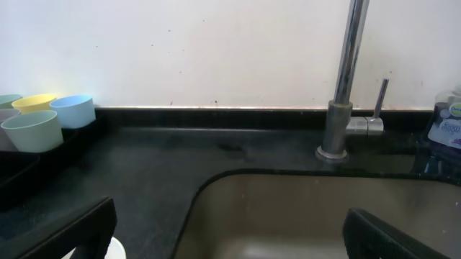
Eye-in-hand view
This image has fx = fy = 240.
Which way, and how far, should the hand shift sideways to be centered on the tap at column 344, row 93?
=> Right 17.3 centimetres.
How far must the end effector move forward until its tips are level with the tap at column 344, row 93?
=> 31.1 centimetres.
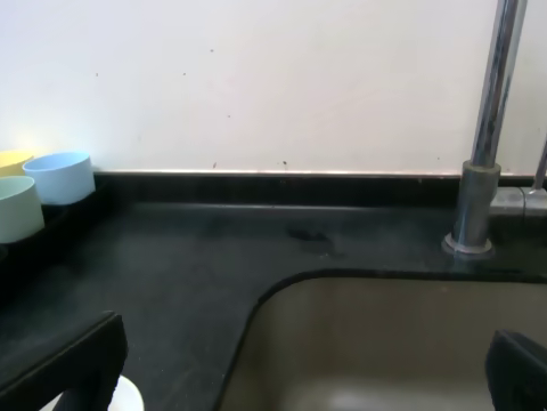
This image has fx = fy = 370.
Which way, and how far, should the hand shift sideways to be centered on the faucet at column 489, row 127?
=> Right 17.0 centimetres.
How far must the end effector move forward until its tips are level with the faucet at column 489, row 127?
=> 31.7 centimetres.
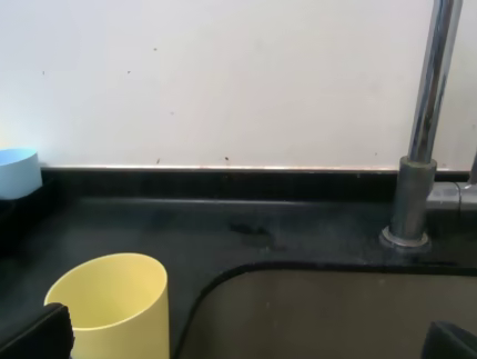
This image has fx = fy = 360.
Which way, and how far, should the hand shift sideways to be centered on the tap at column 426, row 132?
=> Right 17.3 centimetres.
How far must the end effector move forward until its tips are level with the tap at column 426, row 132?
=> 31.4 centimetres.
